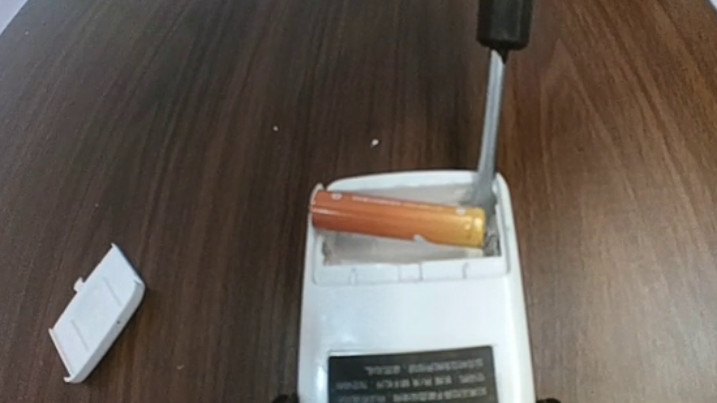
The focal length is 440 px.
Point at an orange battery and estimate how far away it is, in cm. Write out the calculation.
Pixel: (346, 213)
Edges: (310, 208), (483, 228)
Size in pixels = sqrt((483 - 310)^2 + (228 - 208)^2) = 174 px
Actual size ≈ 4.3 cm
Depth = focal length * actual size / size in pixels = 440 * 4.3 / 174 = 10.9 cm
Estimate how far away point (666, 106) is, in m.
0.14
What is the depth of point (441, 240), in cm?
10.5
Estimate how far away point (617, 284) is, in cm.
11.0
